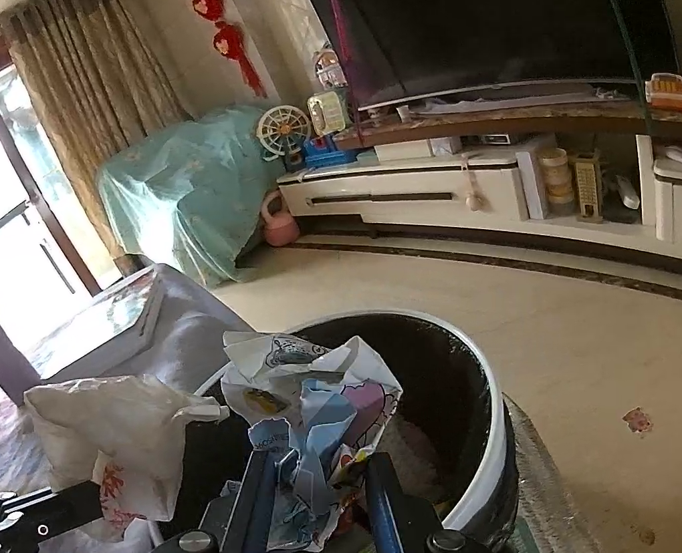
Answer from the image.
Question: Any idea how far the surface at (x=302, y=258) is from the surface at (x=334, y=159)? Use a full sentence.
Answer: The surface at (x=302, y=258) and the surface at (x=334, y=159) are 42 cm apart.

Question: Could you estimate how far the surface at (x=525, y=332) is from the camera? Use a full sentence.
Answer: The z-distance from the camera to the surface at (x=525, y=332) is 89 cm.

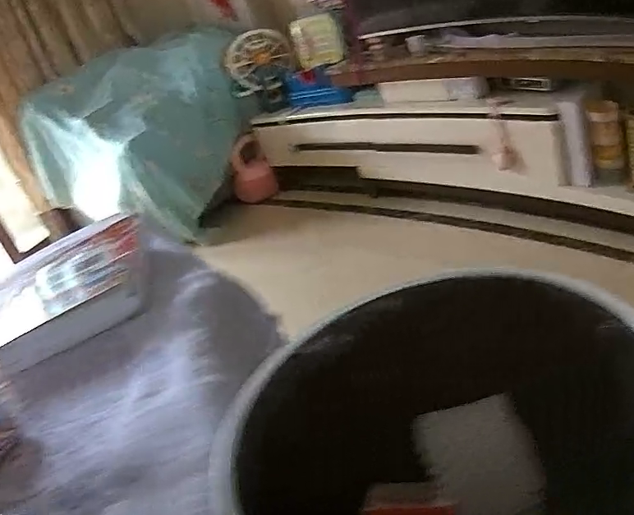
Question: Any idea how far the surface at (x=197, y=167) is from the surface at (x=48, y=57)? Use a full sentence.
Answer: The surface at (x=197, y=167) and the surface at (x=48, y=57) are 113 cm apart.

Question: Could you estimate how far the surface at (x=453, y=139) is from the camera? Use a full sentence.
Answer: The z-distance from the camera to the surface at (x=453, y=139) is 126 cm.

